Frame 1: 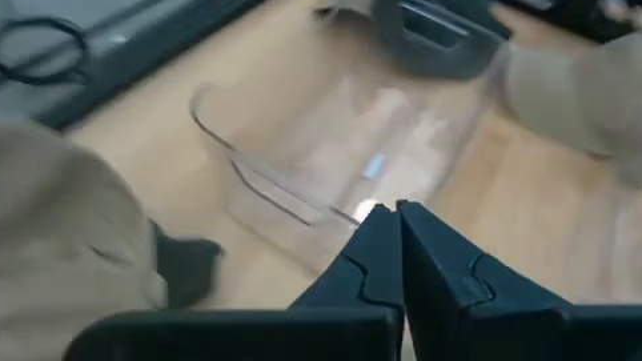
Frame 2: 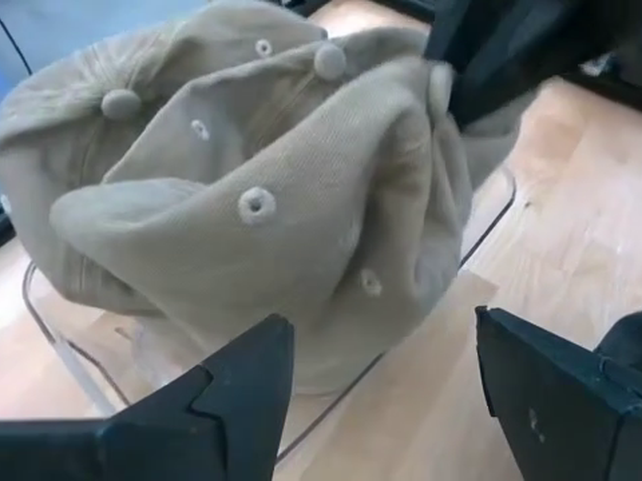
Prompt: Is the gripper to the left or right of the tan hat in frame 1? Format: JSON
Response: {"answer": "left"}

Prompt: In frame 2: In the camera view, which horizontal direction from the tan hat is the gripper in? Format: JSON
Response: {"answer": "right"}

